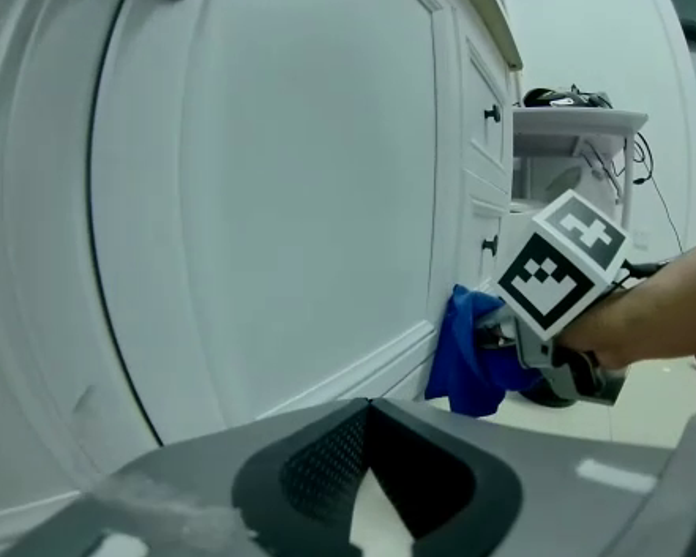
For this image, determine the depth of the cloth near 469,352.

About 230mm

Is the spot at 355,313 set back farther from the camera than the spot at 207,182?

Yes

Quick one: depth of the spot at 284,433?

About 71mm

